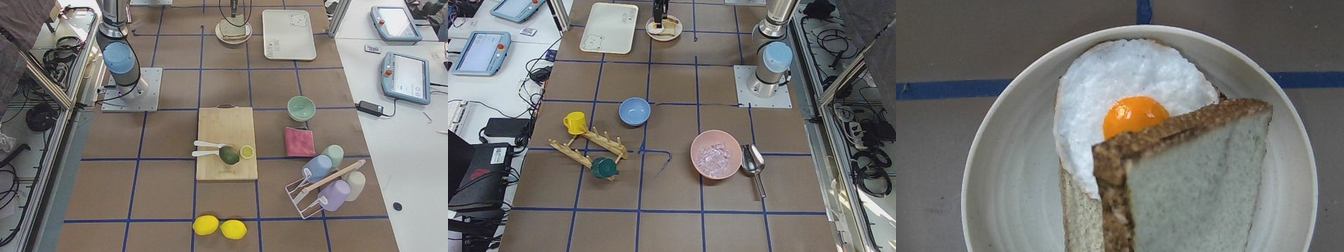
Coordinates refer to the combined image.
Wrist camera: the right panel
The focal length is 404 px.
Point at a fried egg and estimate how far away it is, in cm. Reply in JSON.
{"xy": [1125, 102], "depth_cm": 21.0}
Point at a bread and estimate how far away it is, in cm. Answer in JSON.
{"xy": [1195, 192], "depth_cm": 15.2}
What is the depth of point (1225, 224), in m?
0.17
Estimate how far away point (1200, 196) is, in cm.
15.5
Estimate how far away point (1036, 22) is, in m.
0.23
